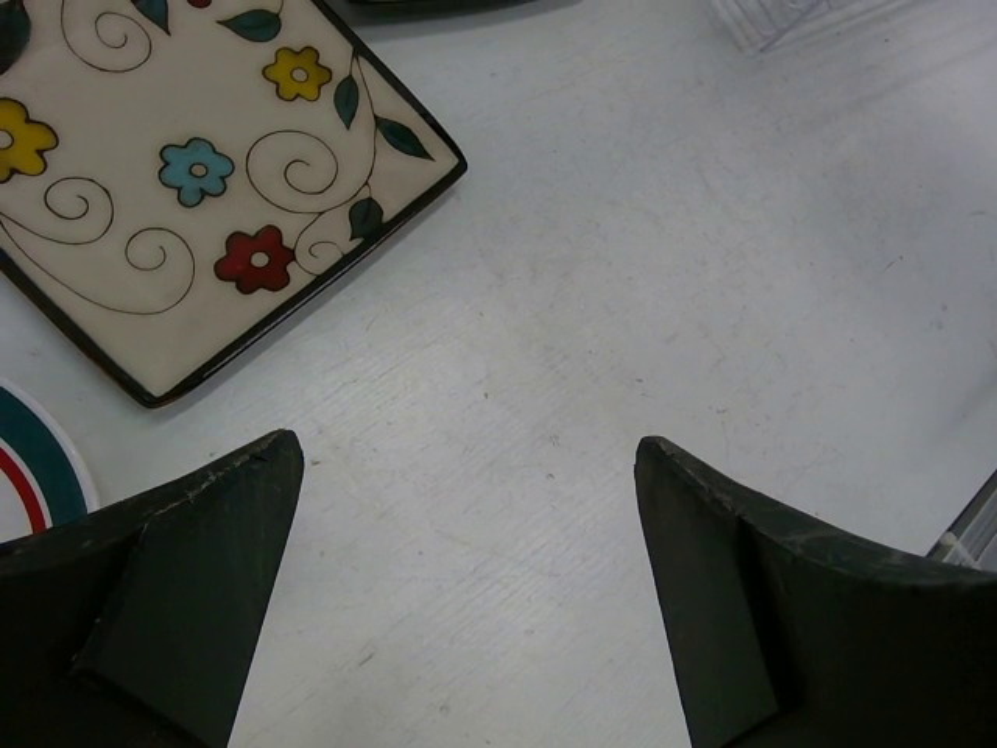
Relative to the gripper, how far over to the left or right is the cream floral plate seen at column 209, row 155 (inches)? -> Left by 5.4 in
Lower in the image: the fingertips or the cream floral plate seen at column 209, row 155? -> The fingertips
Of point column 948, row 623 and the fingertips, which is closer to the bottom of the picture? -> Point column 948, row 623
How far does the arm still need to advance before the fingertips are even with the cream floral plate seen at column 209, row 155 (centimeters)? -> 20.3 cm
